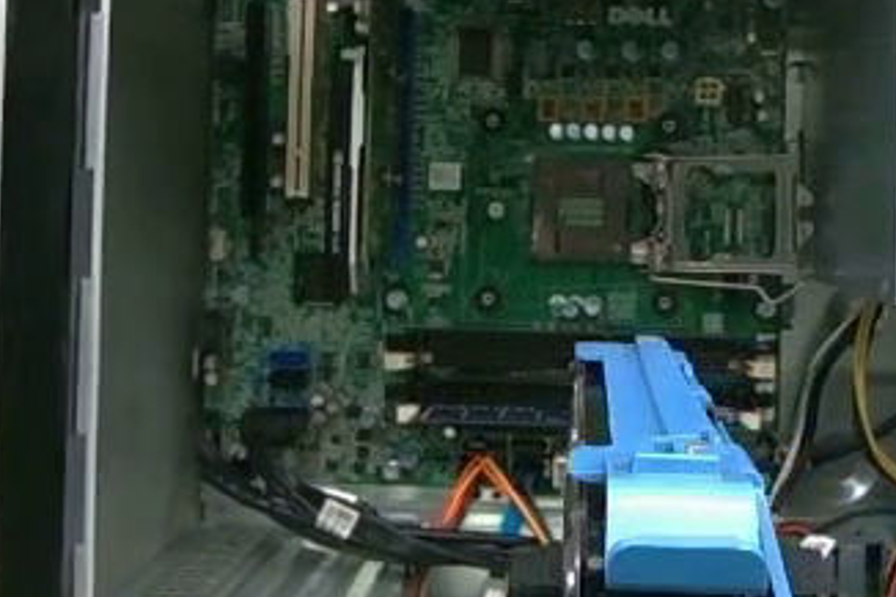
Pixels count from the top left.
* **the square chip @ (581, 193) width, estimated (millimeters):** 39
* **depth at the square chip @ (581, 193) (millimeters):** 460
